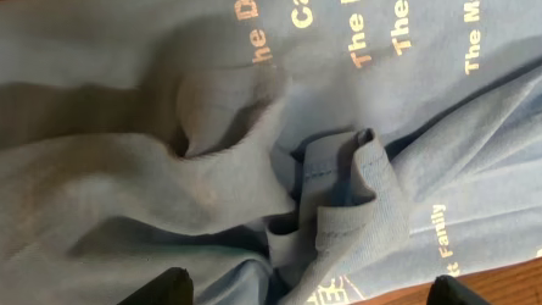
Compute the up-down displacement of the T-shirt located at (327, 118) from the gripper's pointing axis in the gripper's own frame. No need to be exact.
Up: 8 mm

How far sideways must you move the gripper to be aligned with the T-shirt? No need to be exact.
Right: 7 mm

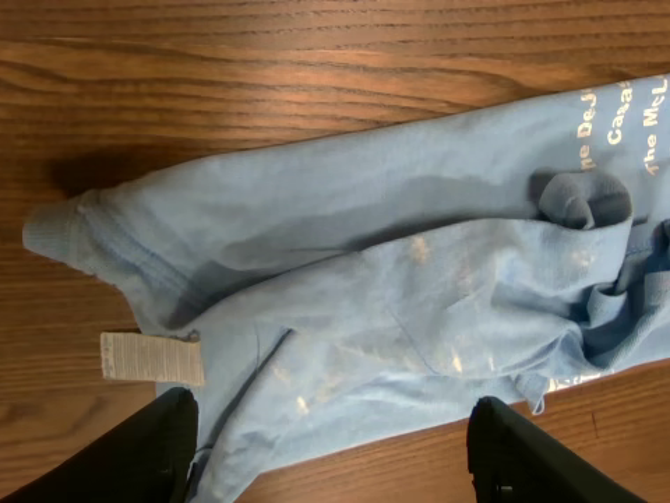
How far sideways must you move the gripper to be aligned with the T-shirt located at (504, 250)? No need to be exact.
Right: 84 mm

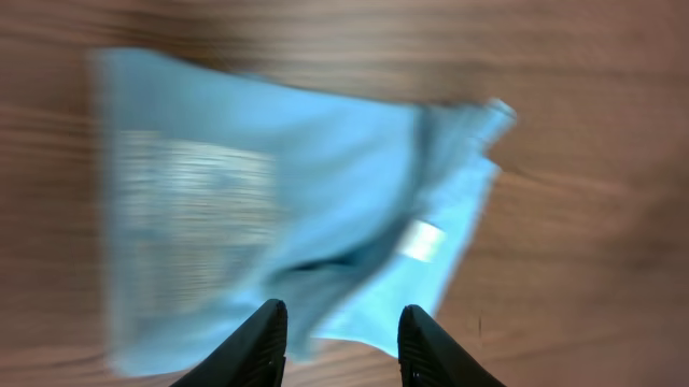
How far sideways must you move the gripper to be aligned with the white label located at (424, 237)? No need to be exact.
Right: 60 mm

